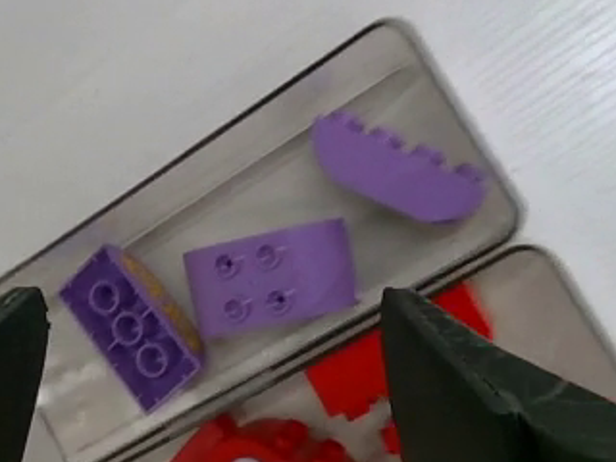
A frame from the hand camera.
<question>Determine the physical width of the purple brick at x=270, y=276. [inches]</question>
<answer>1.3</answer>
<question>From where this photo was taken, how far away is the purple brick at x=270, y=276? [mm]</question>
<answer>261</answer>
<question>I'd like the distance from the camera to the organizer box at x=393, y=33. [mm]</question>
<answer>286</answer>
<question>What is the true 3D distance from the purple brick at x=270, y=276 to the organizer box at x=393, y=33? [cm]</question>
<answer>10.5</answer>
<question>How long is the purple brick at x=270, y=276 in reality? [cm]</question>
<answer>5.9</answer>
